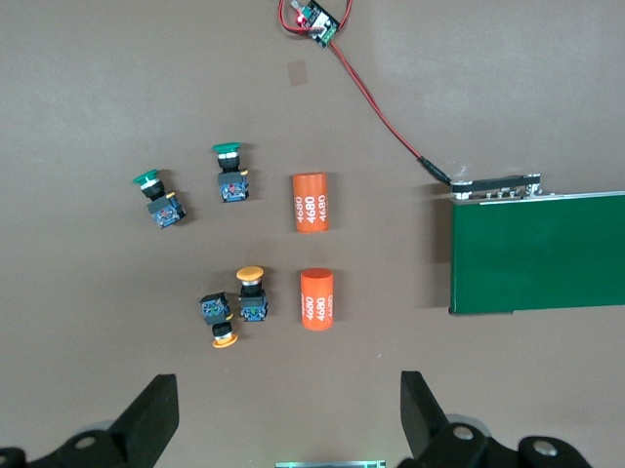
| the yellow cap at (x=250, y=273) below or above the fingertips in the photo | above |
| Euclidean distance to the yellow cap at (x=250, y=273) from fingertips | 39 cm |
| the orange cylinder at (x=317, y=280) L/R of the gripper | right |
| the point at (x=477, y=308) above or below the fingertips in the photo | above |
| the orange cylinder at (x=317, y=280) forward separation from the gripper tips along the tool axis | 36 cm |
